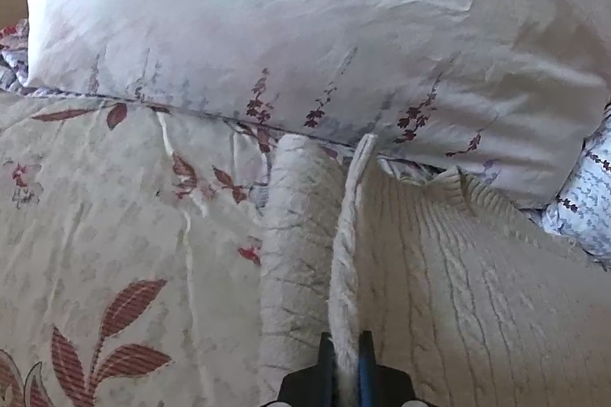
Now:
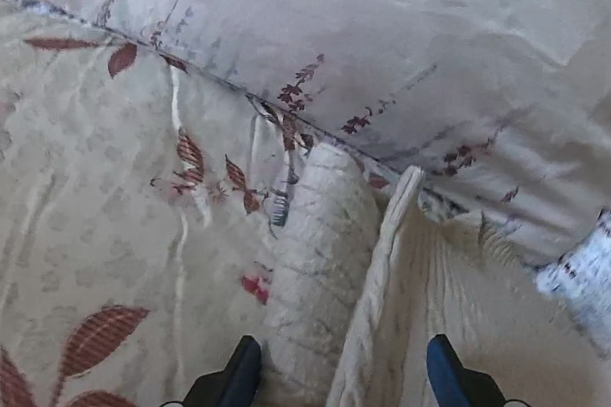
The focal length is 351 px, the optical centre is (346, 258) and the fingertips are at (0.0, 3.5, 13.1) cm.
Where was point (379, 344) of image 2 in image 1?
[360, 268]
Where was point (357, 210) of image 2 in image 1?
[321, 174]
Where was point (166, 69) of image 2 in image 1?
[153, 115]
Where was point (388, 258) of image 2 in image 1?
[354, 203]
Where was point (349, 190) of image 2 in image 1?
[310, 161]
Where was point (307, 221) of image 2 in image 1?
[279, 192]
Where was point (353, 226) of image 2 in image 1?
[319, 187]
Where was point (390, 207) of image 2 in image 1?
[351, 168]
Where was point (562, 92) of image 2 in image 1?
[476, 34]
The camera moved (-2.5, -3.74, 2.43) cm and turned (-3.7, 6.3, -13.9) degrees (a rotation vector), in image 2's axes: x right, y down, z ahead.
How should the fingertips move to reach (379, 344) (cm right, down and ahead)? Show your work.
Same point in image 1: (360, 268)
Lens distortion: small
With the camera's turn undone = (360, 268) rotated by (3.7, -6.3, 13.9) degrees = (322, 244)
Disparity in y = 244 - 344 = -100 px
Pixels from centre = 244 - 258 = -14 px
Depth = (focal length * move down - pixels from centre * move ahead) / disparity = (351 * (-3.74) - (-14) * 2.43) / (-100) = (-1312.74 - (-34.02)) / (-100) = -1278.72 / (-100) = 12.8 cm
Right of the camera = (x - centre x) * depth / focal length = (379 - 346) * 12.8 / 351 = 1.2 cm
Down from the camera = (y - centre y) * depth / focal length = (344 - 258) * 12.8 / 351 = 3.1 cm
Offset = (right, down, depth) - fingertips = (1.2, 3.1, 12.8) - (0.0, 3.5, 13.1) = (1.2, -0.4, -0.3) cm
Between the fingers? yes
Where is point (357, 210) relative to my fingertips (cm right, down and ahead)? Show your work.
Same point in image 1: (321, 174)
Lens distortion: small
With the camera's turn undone = (321, 174) rotated by (3.7, -6.3, 13.9) degrees = (306, 140)
Disparity in y = 140 - 210 = -70 px
Pixels from centre = 140 - 258 = -118 px
Depth = (focal length * move down - pixels from centre * move ahead) / disparity = (351 * (-3.74) - (-118) * 2.43) / (-70) = (-1312.74 - (-286.74)) / (-70) = -1026 / (-70) = 14.7 cm
Right of the camera = (x - centre x) * depth / focal length = (357 - 346) * 14.7 / 351 = 0.5 cm
Down from the camera = (y - centre y) * depth / focal length = (210 - 258) * 14.7 / 351 = -2.0 cm
Offset = (right, down, depth) - fingertips = (0.5, -2.0, 14.7) - (0.0, 3.5, 13.1) = (0.5, -5.5, 1.6) cm
Between the fingers? no
